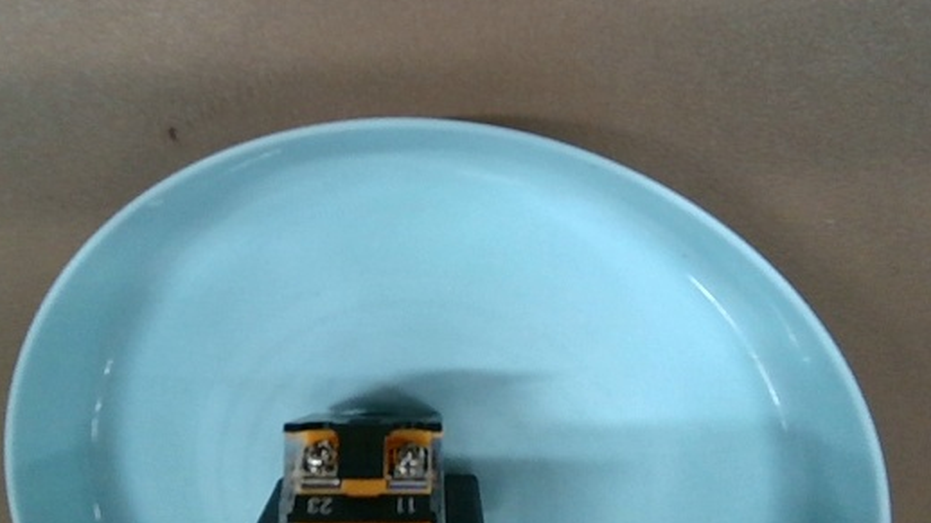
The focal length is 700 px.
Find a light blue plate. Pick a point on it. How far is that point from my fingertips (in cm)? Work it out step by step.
Where the fingertips would meet: at (377, 517), depth: about 16.4 cm
Light blue plate: at (644, 398), depth: about 14.5 cm
Ahead = object depth - fingertip depth = 14.5 - 16.4 = -1.9 cm
Right of the fingertips: about 5.7 cm
Down from the fingertips: about -3.2 cm
Total distance = sqrt(ahead^2 + right^2 + down^2) = sqrt((-1.9)^2 + 5.7^2 + (-3.2)^2) = 6.8 cm
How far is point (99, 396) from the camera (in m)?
0.158
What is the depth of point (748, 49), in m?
0.123
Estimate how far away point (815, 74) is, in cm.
12.3
